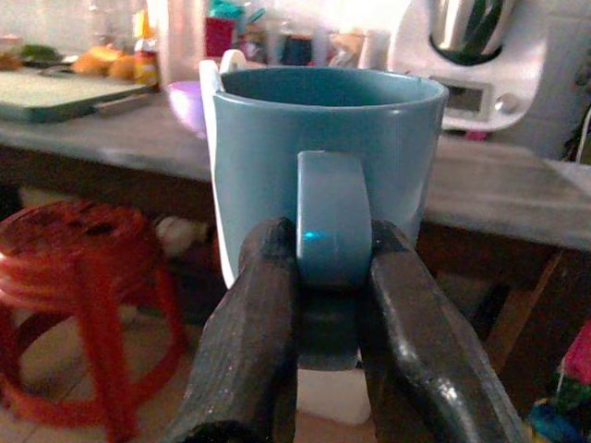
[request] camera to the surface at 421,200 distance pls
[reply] Its depth is about 13.1 centimetres.
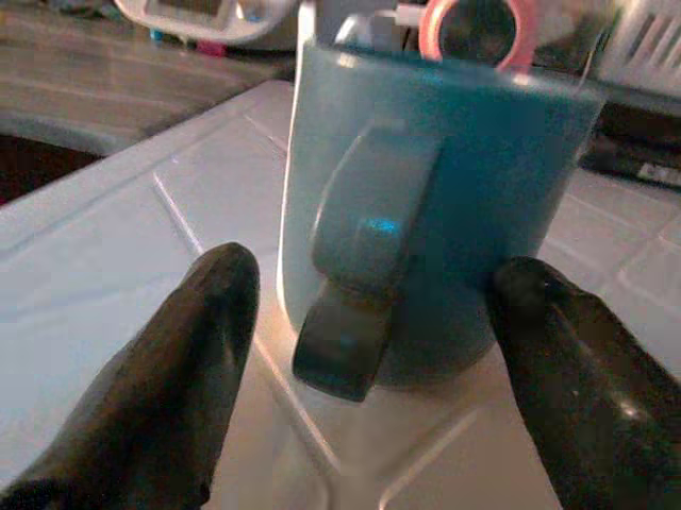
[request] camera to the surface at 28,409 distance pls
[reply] Its depth is about 10.1 centimetres.
